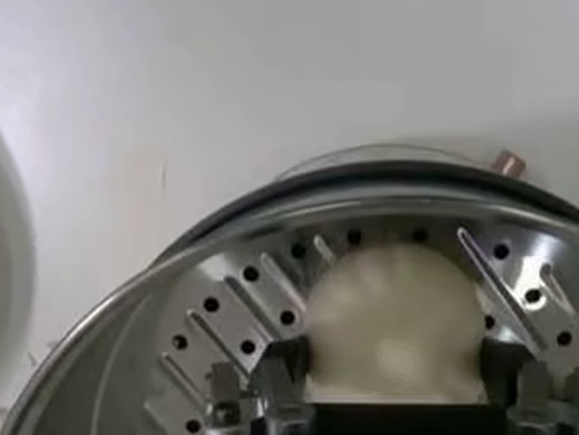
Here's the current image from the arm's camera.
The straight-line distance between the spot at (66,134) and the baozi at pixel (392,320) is 276 mm.
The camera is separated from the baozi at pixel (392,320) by 222 mm.
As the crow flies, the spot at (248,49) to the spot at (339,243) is 184 mm.
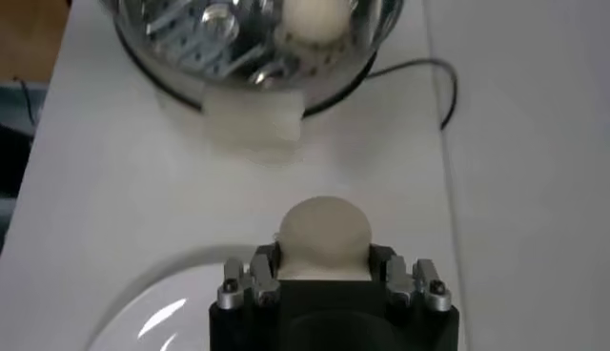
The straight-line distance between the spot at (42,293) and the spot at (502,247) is 562 mm.
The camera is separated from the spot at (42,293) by 381 mm.
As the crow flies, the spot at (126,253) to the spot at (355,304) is 374 mm.
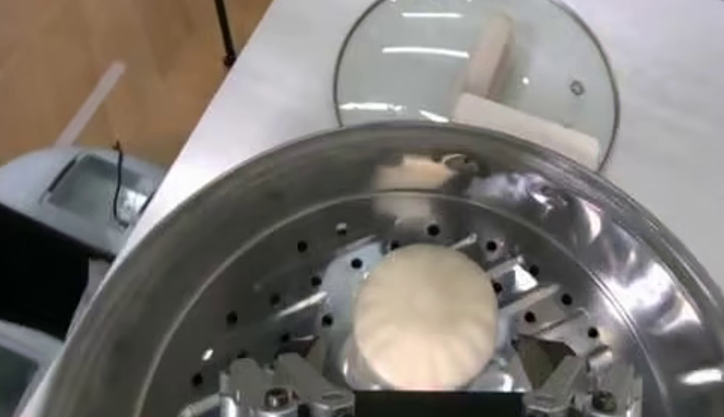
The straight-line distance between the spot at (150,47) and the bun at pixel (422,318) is 1443 mm.
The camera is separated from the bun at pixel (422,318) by 232 mm.
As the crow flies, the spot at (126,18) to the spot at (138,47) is 109 mm.
